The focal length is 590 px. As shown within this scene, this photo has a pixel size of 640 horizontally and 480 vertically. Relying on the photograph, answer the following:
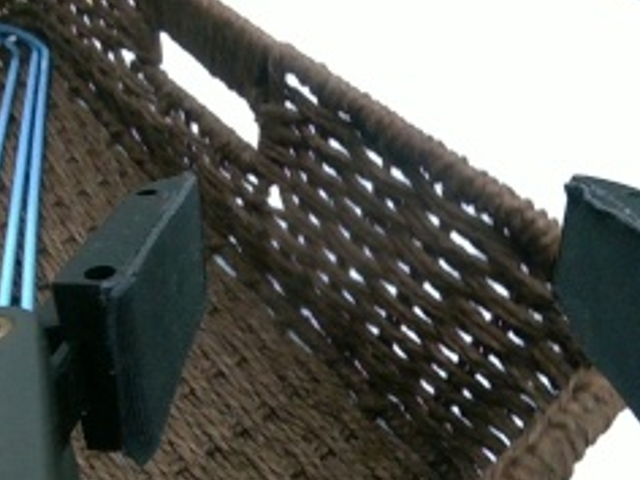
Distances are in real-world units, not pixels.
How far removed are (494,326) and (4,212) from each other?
9.12 inches

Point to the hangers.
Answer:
[17, 188]

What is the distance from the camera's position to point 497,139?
381 mm

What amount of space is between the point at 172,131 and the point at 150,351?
20.2 centimetres

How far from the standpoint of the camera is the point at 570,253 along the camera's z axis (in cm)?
10.8

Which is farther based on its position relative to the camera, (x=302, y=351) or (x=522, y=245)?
(x=302, y=351)

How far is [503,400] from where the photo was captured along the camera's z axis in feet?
0.566

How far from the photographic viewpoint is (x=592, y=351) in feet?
0.333

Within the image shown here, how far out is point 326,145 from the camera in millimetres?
199

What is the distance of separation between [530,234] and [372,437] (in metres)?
0.112

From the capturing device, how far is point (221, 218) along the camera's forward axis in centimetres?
26.8

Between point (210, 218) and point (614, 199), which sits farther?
point (210, 218)

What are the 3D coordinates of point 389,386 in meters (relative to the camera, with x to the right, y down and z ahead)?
(0.026, 0.056, 0.220)

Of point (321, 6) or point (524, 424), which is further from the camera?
point (321, 6)

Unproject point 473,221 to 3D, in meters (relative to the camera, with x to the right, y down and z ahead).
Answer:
(0.042, -0.005, 0.159)

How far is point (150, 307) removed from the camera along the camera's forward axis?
0.085 m

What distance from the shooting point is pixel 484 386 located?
0.580 feet

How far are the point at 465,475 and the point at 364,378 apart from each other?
5.3 centimetres
